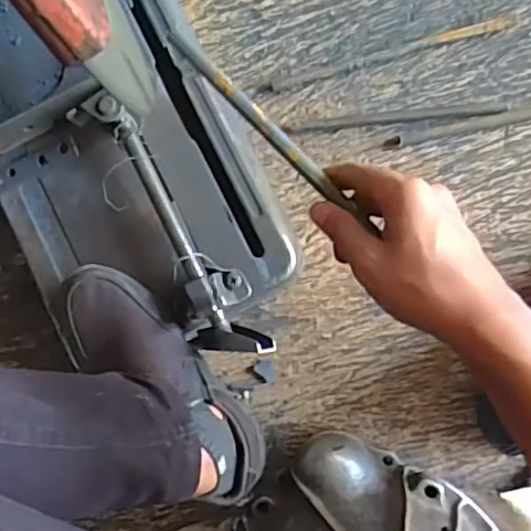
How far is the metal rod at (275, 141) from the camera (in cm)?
40.5
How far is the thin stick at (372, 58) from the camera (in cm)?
66.3
